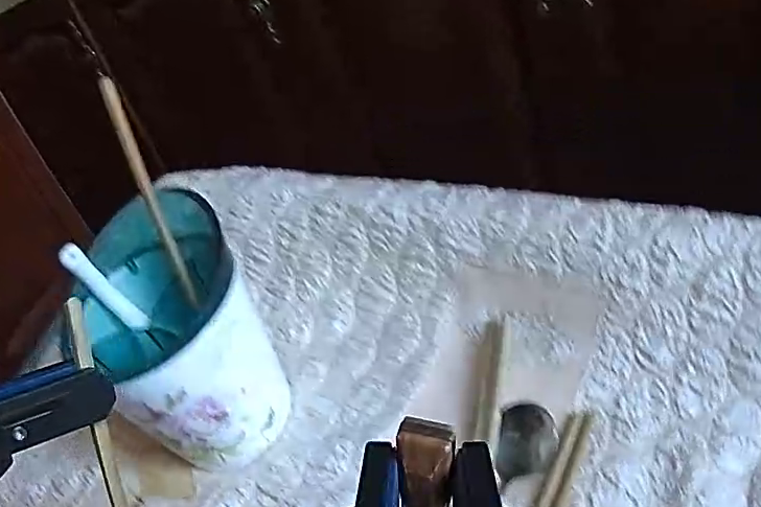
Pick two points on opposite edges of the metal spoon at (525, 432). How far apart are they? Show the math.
Real size ~ 4.0 cm
Endpoints: (525, 401), (525, 476)
Apparent size = 476 - 401 = 75 px
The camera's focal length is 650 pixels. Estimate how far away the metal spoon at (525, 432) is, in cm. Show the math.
Depth = focal length * real size / apparent size = 650 * 4.0 / 75 = 34.7 cm
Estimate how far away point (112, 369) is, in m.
0.356
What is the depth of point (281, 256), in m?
0.481
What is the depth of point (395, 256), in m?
0.436
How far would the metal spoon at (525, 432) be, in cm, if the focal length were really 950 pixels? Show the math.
Depth = focal length * real size / apparent size = 950 * 4.0 / 75 = 50.7 cm
